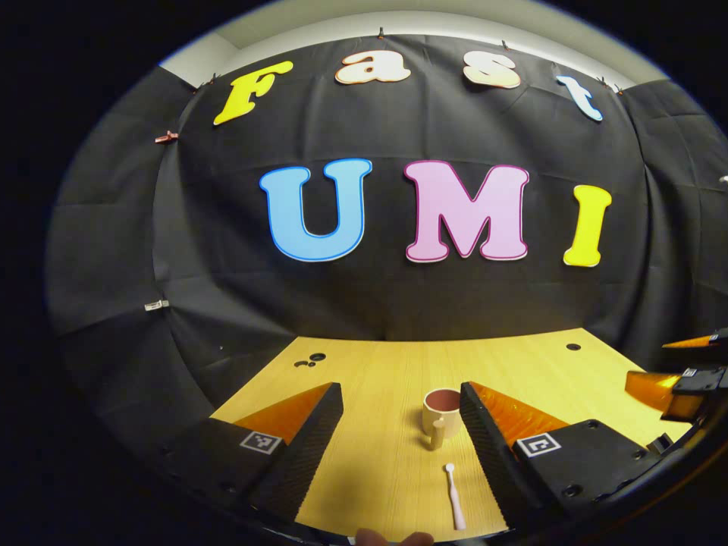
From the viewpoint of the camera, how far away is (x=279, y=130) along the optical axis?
576 mm

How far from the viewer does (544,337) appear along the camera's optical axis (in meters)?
0.635

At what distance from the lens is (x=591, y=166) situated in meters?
0.415

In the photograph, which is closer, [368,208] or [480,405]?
[480,405]

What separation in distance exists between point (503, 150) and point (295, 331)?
36.42 inches

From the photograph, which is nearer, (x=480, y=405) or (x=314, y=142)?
(x=480, y=405)

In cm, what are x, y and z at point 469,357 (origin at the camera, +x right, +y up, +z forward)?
(30.2, -28.6, 62.7)

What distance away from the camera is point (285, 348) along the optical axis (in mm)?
811

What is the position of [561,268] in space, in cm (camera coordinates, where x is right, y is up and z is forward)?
(59.9, 1.9, 56.3)

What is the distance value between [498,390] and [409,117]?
836 mm

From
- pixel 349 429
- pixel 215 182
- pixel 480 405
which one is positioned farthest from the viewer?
pixel 215 182

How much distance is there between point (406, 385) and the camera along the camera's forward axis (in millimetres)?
538

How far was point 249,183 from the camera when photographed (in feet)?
2.068

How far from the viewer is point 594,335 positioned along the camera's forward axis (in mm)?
581

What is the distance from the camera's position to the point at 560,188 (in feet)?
1.605

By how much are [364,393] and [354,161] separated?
664 mm

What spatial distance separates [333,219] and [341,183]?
11.0 cm

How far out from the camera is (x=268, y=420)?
9.4cm

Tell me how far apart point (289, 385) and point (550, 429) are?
627 mm

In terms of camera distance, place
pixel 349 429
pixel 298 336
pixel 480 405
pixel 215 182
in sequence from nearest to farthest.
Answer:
pixel 480 405 < pixel 349 429 < pixel 215 182 < pixel 298 336

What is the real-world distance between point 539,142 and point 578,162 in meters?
0.144

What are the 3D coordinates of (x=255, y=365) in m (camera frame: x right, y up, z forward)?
(-0.394, -0.357, 0.741)

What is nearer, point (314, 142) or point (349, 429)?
point (349, 429)
